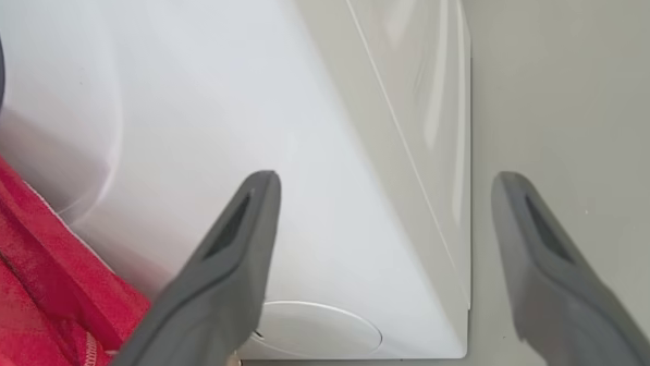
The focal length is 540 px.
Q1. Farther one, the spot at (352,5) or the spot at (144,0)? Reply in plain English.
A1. When the spot at (352,5) and the spot at (144,0) are compared by camera distance, the farther is the spot at (352,5).

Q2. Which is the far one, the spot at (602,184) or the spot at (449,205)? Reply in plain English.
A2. Of the spot at (602,184) and the spot at (449,205), the camera is farther from the spot at (602,184).

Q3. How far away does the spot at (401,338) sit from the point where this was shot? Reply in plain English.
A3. The distance from the camera to the spot at (401,338) is 0.419 meters.

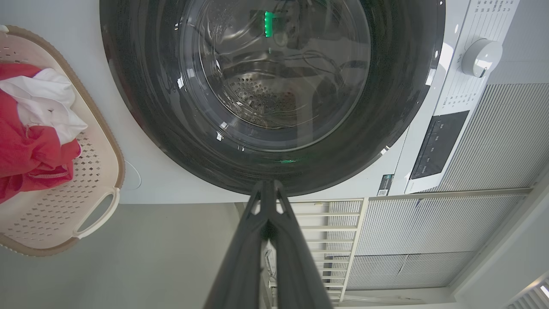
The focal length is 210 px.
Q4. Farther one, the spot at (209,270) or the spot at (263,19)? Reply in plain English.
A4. When the spot at (209,270) and the spot at (263,19) are compared by camera distance, the farther is the spot at (209,270).

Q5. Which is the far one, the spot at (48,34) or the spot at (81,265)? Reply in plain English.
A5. Of the spot at (48,34) and the spot at (81,265), the camera is farther from the spot at (81,265).

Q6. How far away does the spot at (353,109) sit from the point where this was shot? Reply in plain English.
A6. The distance from the camera to the spot at (353,109) is 0.373 meters.

